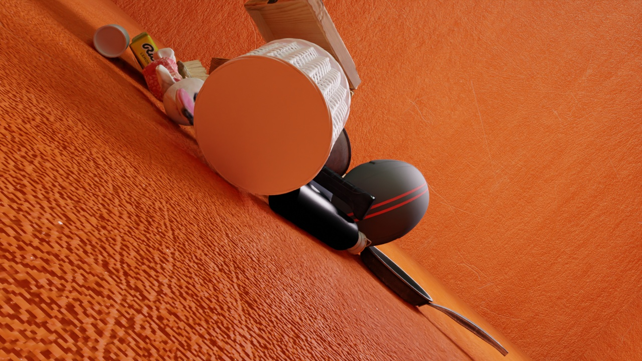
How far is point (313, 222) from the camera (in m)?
0.73
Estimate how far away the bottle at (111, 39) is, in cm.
85.2
